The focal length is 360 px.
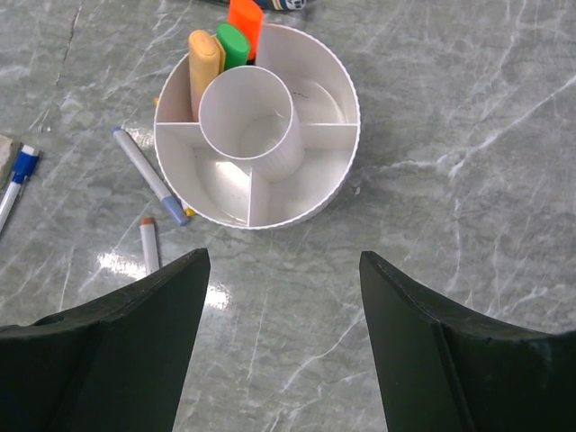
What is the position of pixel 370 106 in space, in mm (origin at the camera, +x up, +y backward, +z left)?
(103, -337, -72)

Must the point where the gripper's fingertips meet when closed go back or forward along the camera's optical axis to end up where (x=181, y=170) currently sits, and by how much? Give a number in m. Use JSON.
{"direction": "forward", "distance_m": 0.137}

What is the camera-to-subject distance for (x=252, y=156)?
1.062 ft

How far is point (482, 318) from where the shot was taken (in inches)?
3.12

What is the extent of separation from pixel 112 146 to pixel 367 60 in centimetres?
27.2

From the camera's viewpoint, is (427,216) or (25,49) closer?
(427,216)

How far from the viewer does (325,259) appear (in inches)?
13.12

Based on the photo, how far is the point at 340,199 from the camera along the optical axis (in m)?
0.335

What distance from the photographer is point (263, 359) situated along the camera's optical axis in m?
0.334

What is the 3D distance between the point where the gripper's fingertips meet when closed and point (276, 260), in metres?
0.191

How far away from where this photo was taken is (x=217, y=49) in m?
0.219

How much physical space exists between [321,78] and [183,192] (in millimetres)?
148

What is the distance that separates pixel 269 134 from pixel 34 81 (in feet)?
0.895

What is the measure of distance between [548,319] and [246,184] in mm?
296

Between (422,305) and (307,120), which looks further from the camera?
(307,120)

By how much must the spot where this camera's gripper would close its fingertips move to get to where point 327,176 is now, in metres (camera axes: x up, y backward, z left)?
(0.053, -0.181, -0.036)

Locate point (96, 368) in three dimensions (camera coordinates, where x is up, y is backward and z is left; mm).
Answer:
(-30, -68, 38)

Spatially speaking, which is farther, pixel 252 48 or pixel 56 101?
pixel 56 101

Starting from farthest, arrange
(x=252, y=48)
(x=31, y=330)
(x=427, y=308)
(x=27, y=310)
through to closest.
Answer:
1. (x=27, y=310)
2. (x=252, y=48)
3. (x=427, y=308)
4. (x=31, y=330)

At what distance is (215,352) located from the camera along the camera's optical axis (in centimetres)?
33.9

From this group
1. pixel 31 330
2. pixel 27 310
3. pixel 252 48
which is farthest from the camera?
pixel 27 310

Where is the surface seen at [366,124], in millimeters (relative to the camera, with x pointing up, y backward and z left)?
(85, -337, -69)

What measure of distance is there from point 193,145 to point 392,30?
0.724ft

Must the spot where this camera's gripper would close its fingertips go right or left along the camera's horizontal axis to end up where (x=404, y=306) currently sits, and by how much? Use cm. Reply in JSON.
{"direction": "right", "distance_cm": 3.3}

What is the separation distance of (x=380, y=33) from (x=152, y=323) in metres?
0.343

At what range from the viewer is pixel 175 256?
0.349m

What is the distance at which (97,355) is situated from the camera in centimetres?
6.8
